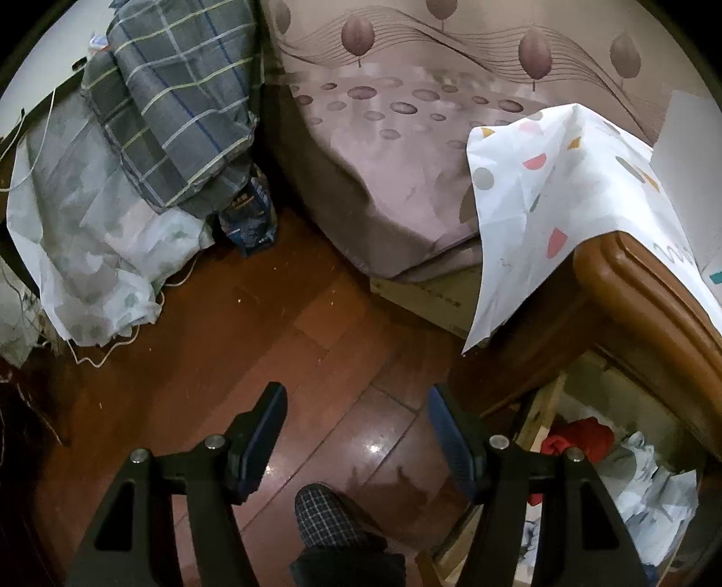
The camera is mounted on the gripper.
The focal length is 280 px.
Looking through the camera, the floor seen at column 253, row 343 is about 0.66 m away.
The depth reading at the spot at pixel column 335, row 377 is 0.60 m.
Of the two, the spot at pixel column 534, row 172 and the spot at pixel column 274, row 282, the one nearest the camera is the spot at pixel column 534, row 172.
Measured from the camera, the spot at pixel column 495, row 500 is 0.05 m away.
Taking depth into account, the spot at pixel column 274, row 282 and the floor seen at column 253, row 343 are 0.19 m apart.
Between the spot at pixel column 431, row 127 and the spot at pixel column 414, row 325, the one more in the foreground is the spot at pixel column 431, row 127.
